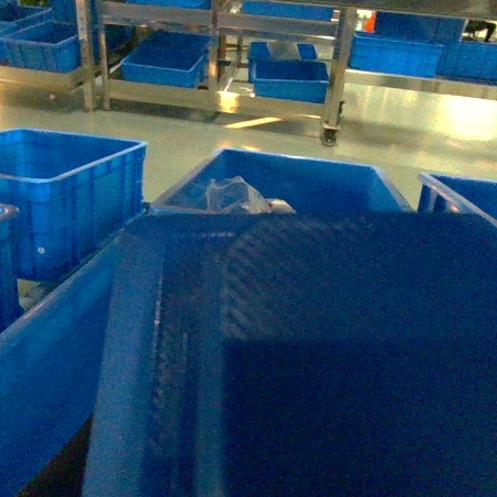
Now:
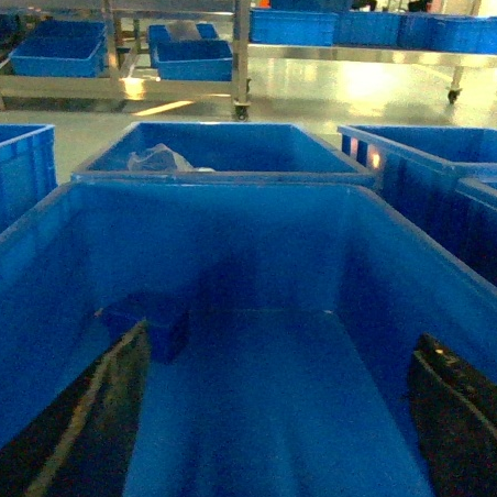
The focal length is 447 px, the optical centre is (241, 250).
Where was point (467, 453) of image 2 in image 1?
on the gripper
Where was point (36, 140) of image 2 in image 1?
[130, 156]
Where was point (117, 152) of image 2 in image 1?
[198, 178]
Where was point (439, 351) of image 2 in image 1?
on the gripper
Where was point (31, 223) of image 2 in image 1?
[109, 258]
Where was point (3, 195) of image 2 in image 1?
[94, 206]
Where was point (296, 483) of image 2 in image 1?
out of view
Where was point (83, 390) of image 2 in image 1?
on the gripper
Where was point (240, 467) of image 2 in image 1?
out of view
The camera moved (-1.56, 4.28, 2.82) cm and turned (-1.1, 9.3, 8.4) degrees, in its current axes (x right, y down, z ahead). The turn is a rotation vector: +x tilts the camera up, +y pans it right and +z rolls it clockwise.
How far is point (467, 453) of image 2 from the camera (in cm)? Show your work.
Match in image 1: it moves with the camera, so can't triangulate
Depth ~ 7.5 cm
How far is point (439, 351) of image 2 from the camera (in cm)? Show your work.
Match in image 1: it moves with the camera, so can't triangulate
Depth ~ 9.0 cm
